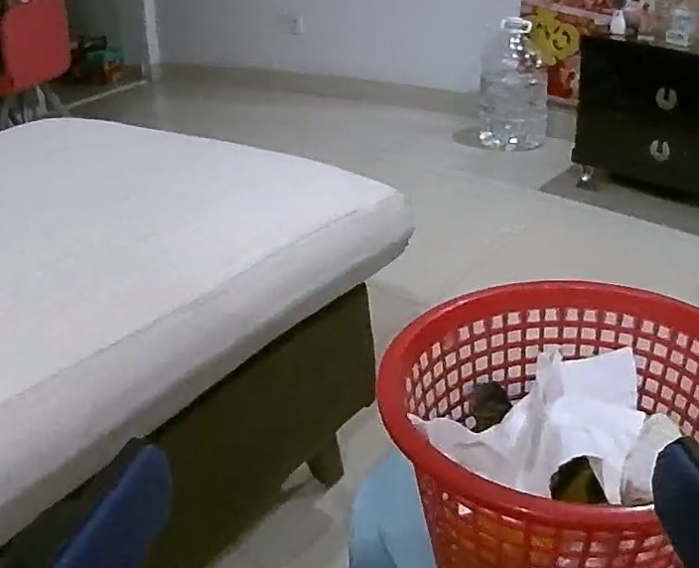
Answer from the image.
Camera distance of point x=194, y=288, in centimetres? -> roughly 46 centimetres
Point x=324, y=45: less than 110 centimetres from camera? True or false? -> false
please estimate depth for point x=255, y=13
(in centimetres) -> roughly 280 centimetres
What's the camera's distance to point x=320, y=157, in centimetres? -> roughly 198 centimetres
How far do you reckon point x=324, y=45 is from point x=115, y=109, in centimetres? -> roughly 119 centimetres
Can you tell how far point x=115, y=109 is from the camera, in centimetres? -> roughly 298 centimetres
